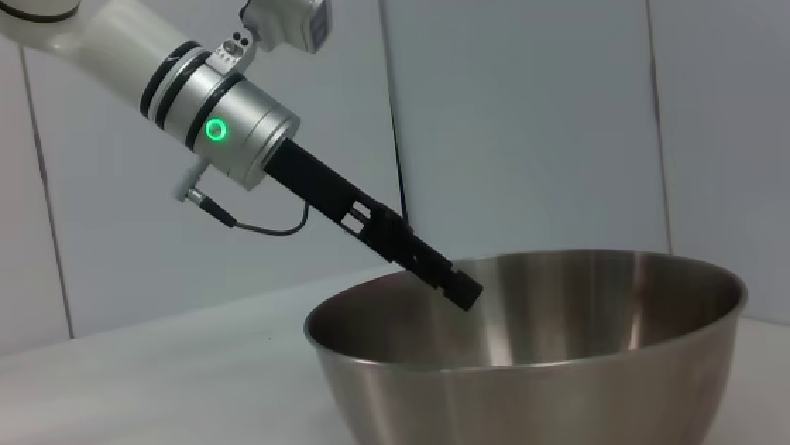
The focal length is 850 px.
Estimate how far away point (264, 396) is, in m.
0.620
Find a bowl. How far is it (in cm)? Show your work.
Position in the image: (552, 425)
Endpoints: (335, 398), (729, 373)
Apparent span = sqrt((729 - 335)^2 + (398 - 373)^2) = 395 px
Actual span ≈ 18.2 cm
Distance = focal length * actual span / apparent span = 850 * 18.2 / 395 = 39.2 cm
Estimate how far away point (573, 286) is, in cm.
50.9
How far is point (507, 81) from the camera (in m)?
0.861
